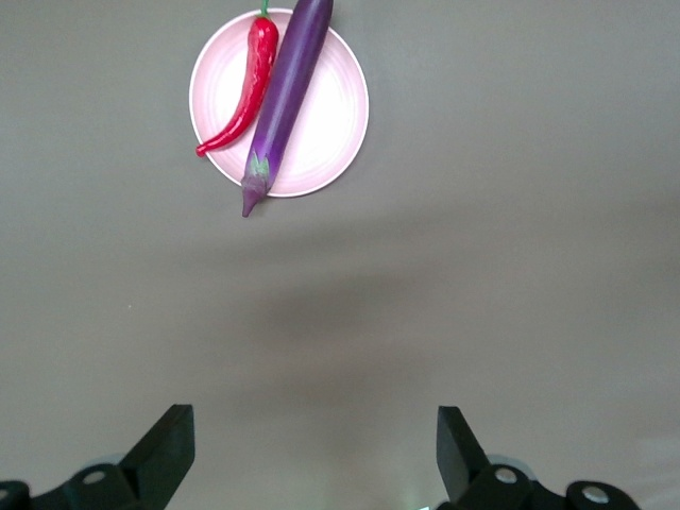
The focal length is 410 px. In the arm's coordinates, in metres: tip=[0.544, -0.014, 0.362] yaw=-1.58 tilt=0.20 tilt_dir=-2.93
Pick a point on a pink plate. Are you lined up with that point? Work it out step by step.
Pink plate: at (332, 124)
Going straight down, the gripper lands at: (321, 226)
Error right in the picture: about 0.016 m
Error up in the picture: about 0.121 m
Picture right, in the arm's axes = (cos(yaw), sin(yaw)) = (cos(-1.58), sin(-1.58)) = (-0.009, -1.000)
Picture up, in the arm's axes = (-sin(yaw), cos(yaw)) = (1.000, -0.009)
Move = error right * picture right + error up * picture up = 0.016 * (-0.009, -1.000) + 0.121 * (1.000, -0.009) = (0.121, -0.017) m
Target = tip + move = (0.544, -0.014) + (0.121, -0.017) = (0.665, -0.031) m
Distance to move = sqrt(0.121^2 + (-0.017)^2) = 0.122 m
Lined up (within 0.02 m)? 0.122 >= 0.02, so no
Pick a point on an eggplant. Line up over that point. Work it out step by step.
Eggplant: at (303, 41)
Going straight down, the gripper lands at: (321, 226)
Error right in the picture: about -0.012 m
Error up in the picture: about 0.202 m
Picture right, in the arm's axes = (cos(yaw), sin(yaw)) = (cos(-1.58), sin(-1.58)) = (-0.009, -1.000)
Picture up, in the arm's axes = (-sin(yaw), cos(yaw)) = (1.000, -0.009)
Move = error right * picture right + error up * picture up = -0.012 * (-0.009, -1.000) + 0.202 * (1.000, -0.009) = (0.202, 0.010) m
Target = tip + move = (0.544, -0.014) + (0.202, 0.010) = (0.746, -0.004) m
Distance to move = sqrt(0.202^2 + 0.010^2) = 0.202 m
Lined up to begin with (within 0.02 m)? 0.202 >= 0.02, so no
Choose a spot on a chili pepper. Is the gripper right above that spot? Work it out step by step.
Chili pepper: at (262, 36)
Going straight down, the gripper lands at: (321, 226)
Error right in the picture: about -0.055 m
Error up in the picture: about 0.211 m
Picture right, in the arm's axes = (cos(yaw), sin(yaw)) = (cos(-1.58), sin(-1.58)) = (-0.009, -1.000)
Picture up, in the arm's axes = (-sin(yaw), cos(yaw)) = (1.000, -0.009)
Move = error right * picture right + error up * picture up = -0.055 * (-0.009, -1.000) + 0.211 * (1.000, -0.009) = (0.211, 0.053) m
Target = tip + move = (0.544, -0.014) + (0.211, 0.053) = (0.755, 0.039) m
Distance to move = sqrt(0.211^2 + 0.053^2) = 0.218 m
Lined up (within 0.02 m)? 0.218 >= 0.02, so no
